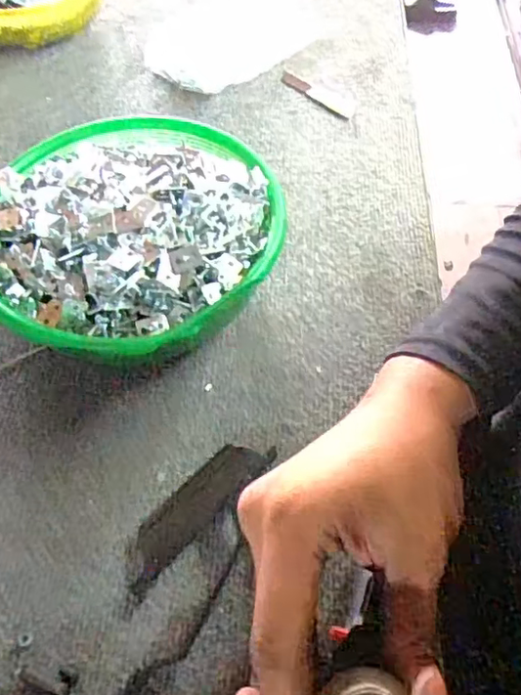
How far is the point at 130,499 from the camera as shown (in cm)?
42.5

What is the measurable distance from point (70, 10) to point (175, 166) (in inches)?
13.27

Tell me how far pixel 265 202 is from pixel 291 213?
101 millimetres

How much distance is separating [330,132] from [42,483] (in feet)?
1.401

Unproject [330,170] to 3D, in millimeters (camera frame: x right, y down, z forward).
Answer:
(69, -174, 590)

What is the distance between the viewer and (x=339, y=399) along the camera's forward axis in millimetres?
457

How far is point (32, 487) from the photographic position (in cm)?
43.5

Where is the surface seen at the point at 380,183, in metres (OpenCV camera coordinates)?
(0.116, -0.159, 0.580)

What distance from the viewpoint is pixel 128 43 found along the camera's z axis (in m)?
0.684

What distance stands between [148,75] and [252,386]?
395mm

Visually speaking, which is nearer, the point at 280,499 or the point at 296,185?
the point at 280,499

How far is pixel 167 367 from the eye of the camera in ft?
1.566

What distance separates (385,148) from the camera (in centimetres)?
60.5

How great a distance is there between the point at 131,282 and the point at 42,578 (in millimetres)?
191

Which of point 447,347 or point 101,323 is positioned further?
point 101,323

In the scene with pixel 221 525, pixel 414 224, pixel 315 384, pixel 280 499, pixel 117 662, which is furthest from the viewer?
pixel 414 224

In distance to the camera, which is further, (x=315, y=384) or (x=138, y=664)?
(x=315, y=384)

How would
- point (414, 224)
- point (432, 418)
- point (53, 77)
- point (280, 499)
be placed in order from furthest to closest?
1. point (53, 77)
2. point (414, 224)
3. point (432, 418)
4. point (280, 499)

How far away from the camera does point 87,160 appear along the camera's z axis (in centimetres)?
47.9

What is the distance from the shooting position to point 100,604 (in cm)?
39.0

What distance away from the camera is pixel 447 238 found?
192.0cm

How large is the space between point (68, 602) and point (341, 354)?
0.811ft

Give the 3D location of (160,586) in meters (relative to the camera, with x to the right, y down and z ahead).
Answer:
(-0.061, 0.146, 0.396)
